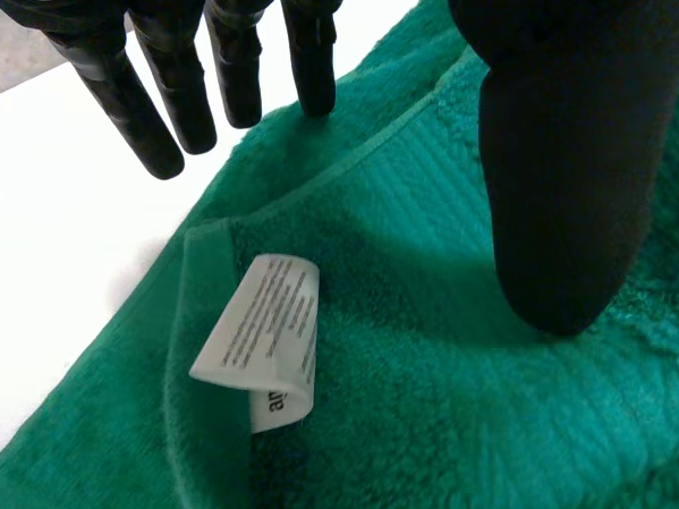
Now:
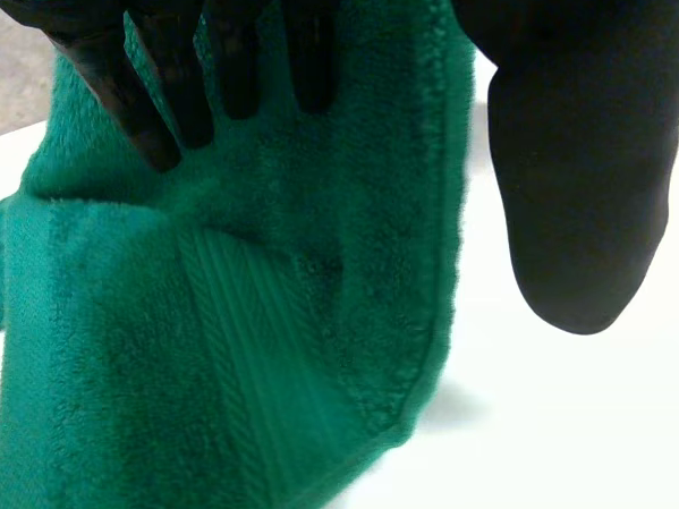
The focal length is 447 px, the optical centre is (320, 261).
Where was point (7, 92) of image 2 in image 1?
[15, 34]
